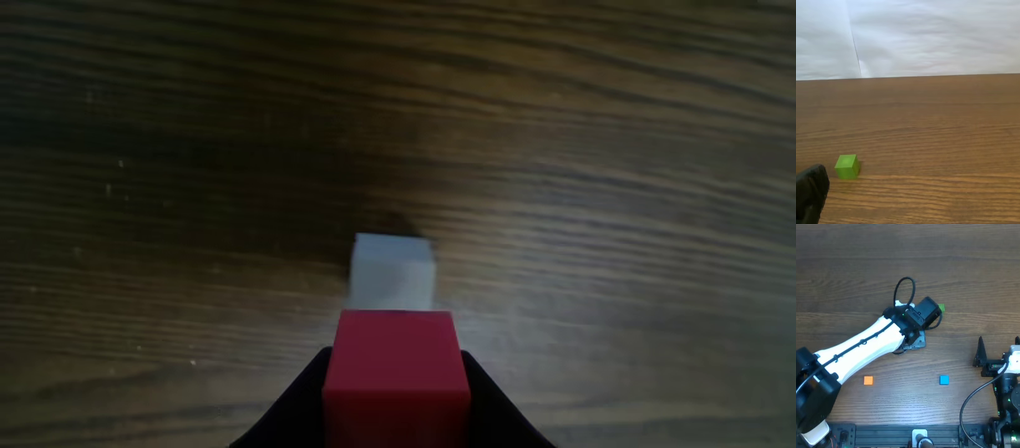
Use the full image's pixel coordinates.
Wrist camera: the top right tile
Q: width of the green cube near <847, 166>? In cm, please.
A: 3.7
